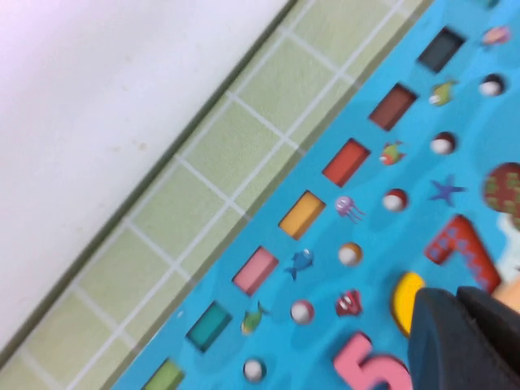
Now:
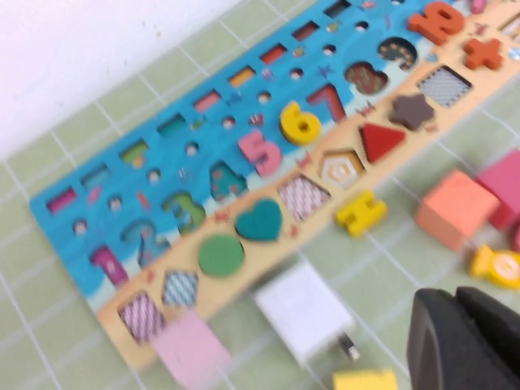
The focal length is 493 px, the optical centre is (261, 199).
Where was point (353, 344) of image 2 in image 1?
out of view
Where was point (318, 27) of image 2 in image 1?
[414, 95]
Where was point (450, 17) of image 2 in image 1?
out of view
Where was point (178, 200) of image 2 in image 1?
out of view
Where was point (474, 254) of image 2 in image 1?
out of view
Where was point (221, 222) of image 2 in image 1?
out of view
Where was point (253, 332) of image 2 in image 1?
out of view
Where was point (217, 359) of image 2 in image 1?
out of view
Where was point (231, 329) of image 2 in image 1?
out of view
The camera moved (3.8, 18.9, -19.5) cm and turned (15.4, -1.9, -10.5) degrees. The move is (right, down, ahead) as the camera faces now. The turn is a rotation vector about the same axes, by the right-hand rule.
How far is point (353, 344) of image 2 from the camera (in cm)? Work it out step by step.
Same point in image 1: out of view, so can't triangulate
Depth ≈ 32.5 cm
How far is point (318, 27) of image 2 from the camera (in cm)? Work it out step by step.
Same point in image 1: (414, 95)
Lens distortion: small
Corrected for the turn = (414, 95) rotated by (-15.4, 1.9, 10.5) degrees = (434, 259)
Shift in y = 259 − 27 = 232 px
Pixels from centre = 259 − 199 = 60 px
Depth = (focal length × move down − pixels from centre × move ahead) / shift = (493 × 18.9 − 60 × (-19.5)) / 232 = (9317.7 − (-1170)) / 232 = 10487.7 / 232 = 45.2 cm
